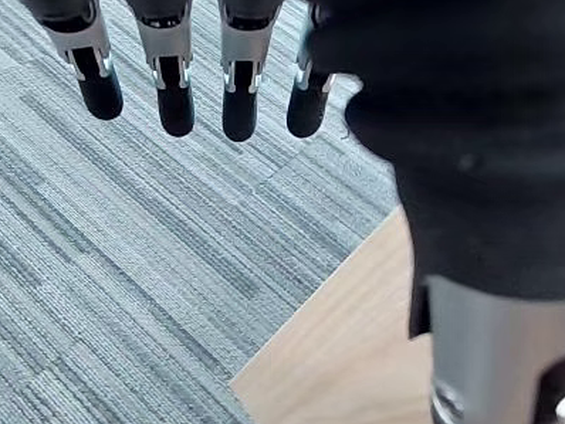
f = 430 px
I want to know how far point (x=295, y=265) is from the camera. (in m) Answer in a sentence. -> Looking through the camera, point (x=295, y=265) is about 0.703 m away.
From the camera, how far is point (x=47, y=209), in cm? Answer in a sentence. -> From where the picture was taken, point (x=47, y=209) is about 59.5 cm away.
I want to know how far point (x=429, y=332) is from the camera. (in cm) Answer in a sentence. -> Relative to the camera, point (x=429, y=332) sits at a depth of 7.6 cm.
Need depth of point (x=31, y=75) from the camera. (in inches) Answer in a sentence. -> The camera sees point (x=31, y=75) at a depth of 29.0 in.
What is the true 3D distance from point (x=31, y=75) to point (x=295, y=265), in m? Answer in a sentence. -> A string stretched from point (x=31, y=75) to point (x=295, y=265) would measure 0.586 m.
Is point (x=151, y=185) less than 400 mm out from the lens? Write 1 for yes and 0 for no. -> 0
